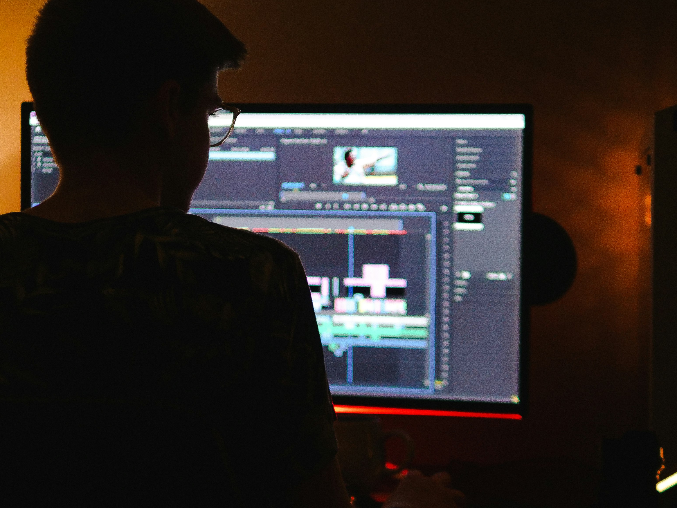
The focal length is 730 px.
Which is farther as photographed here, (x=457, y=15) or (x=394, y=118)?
(x=457, y=15)

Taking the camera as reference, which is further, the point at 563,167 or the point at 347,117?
the point at 563,167

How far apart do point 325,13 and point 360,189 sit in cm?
44

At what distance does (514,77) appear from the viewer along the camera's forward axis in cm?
127

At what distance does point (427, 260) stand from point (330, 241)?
141mm

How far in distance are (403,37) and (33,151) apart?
65 centimetres

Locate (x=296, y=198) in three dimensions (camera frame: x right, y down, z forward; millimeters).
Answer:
(-61, -80, 1059)

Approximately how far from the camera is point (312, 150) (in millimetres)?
1054

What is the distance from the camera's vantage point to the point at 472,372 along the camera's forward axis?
1.04 meters

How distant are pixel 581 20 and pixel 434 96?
0.28m

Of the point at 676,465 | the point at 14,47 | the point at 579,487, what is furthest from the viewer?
the point at 14,47

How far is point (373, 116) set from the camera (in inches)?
40.9

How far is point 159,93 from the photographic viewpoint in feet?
2.20

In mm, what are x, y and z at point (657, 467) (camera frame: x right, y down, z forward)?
(371, 247, 845)

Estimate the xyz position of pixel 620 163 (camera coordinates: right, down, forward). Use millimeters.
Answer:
(486, -156, 1252)

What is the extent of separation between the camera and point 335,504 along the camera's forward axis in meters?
0.63

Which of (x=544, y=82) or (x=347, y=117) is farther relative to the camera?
(x=544, y=82)

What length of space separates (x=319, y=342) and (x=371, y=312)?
43cm

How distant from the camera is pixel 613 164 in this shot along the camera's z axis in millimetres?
1253

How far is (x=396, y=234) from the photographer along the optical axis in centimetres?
104

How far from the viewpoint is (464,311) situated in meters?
1.04

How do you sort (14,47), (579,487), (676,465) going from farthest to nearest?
(14,47) > (579,487) > (676,465)

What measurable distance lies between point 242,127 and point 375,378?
413 millimetres
